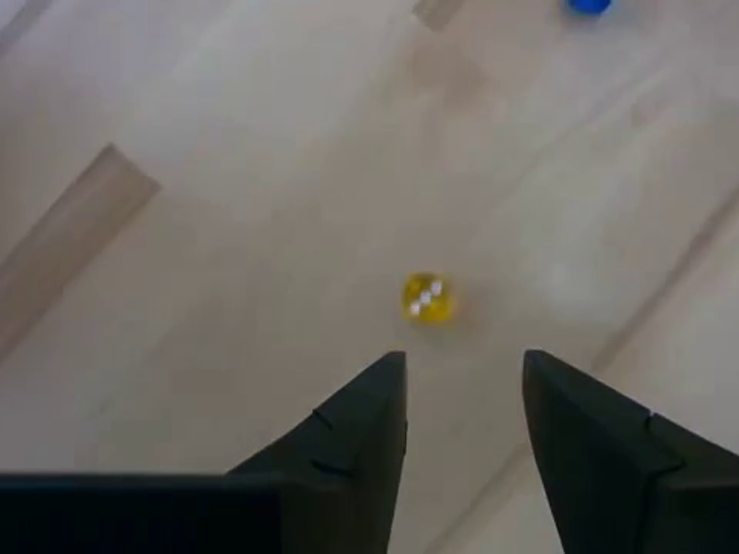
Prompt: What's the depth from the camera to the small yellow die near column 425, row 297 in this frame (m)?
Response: 0.151

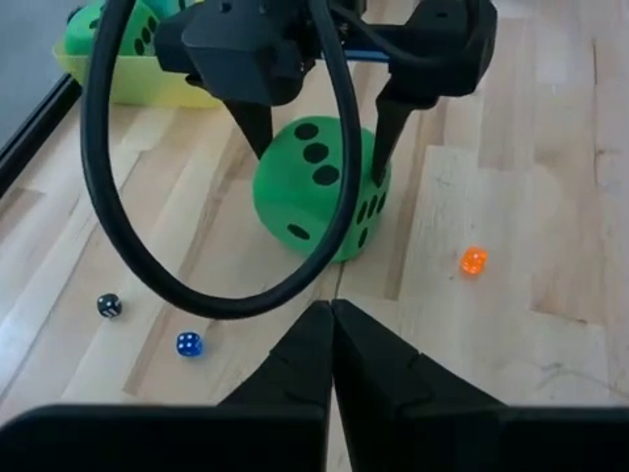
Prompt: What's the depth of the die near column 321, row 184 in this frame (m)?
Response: 0.272

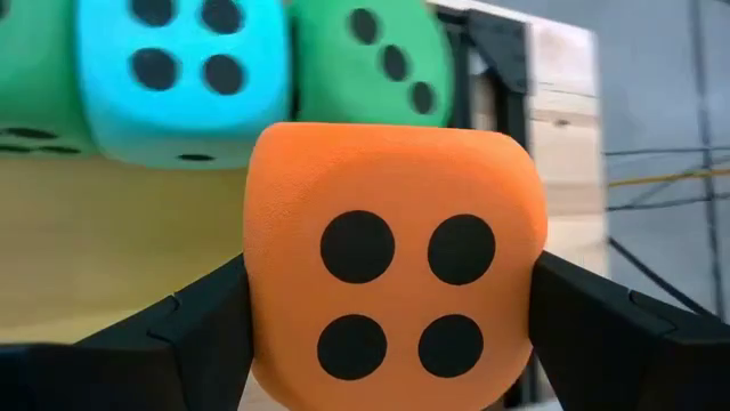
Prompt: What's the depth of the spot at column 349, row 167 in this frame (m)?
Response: 0.084

